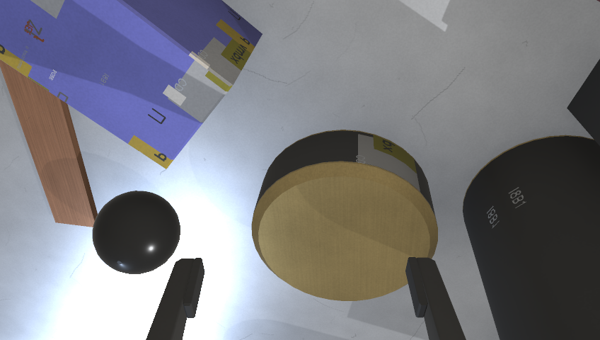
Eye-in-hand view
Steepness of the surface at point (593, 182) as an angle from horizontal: 90 degrees
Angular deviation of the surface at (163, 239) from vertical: 26 degrees
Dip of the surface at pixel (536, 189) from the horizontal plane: 90 degrees
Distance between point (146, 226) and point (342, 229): 94 mm
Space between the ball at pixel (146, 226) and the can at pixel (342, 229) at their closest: 43 mm
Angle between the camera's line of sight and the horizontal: 55 degrees
